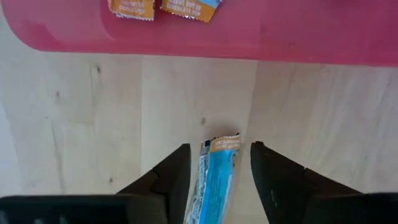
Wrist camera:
- Depth reading at the pink tray @ [249, 37]?
- 148 mm
- Depth reading at the blue granola bar @ [214, 174]?
- 159 mm
- Give me the in-plane correction for aiming the gripper at the pink tray @ [249, 37].
- 25 mm right and 58 mm up
